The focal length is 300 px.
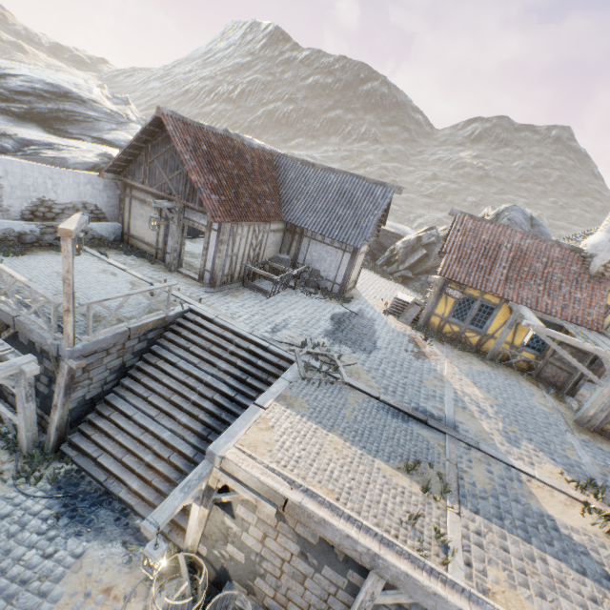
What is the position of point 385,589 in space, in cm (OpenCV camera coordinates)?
(142, 502, 538)

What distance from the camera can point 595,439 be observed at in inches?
412

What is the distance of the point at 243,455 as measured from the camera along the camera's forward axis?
20.1 ft

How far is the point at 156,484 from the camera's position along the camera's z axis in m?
7.83

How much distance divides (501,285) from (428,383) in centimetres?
622

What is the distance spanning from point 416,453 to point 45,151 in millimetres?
21610

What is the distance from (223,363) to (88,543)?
199 inches

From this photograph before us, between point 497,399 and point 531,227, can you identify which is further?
point 531,227

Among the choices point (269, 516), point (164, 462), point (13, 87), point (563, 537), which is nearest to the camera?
point (269, 516)

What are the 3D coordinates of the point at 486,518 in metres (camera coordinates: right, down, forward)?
(3.81, 4.47, 6.40)

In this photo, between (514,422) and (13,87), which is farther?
(13,87)

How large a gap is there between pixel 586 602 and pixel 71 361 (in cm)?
1163

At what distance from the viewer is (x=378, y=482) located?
21.3ft

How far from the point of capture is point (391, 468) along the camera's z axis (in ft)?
22.7

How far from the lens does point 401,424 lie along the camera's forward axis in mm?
8406

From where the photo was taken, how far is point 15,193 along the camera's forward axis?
11.1m

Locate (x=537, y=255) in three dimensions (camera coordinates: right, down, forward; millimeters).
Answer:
(10641, -2251, 13984)

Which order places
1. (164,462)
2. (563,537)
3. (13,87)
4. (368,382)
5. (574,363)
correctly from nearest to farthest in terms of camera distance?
(563,537) → (164,462) → (368,382) → (574,363) → (13,87)

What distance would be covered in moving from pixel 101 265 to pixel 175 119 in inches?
245

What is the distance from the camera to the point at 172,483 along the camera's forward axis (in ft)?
26.1

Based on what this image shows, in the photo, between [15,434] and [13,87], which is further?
[13,87]

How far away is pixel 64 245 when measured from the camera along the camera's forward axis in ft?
21.1

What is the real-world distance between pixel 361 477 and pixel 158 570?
13.2ft
